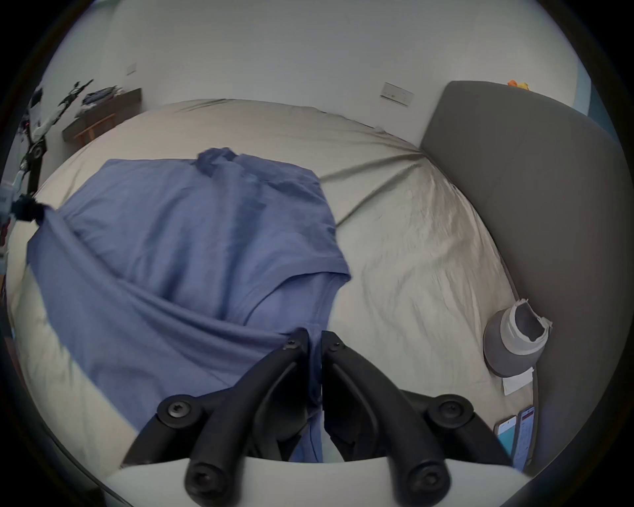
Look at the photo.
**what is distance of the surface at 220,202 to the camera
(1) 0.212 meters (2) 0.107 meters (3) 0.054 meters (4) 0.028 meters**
(1)

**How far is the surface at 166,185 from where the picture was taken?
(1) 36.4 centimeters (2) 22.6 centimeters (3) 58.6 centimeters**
(2)

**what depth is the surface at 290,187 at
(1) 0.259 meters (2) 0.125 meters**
(1)

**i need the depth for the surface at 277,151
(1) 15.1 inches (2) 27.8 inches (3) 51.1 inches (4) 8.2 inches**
(1)

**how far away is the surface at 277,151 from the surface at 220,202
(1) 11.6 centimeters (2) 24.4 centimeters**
(2)

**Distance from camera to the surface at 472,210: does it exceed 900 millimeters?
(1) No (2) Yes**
(1)

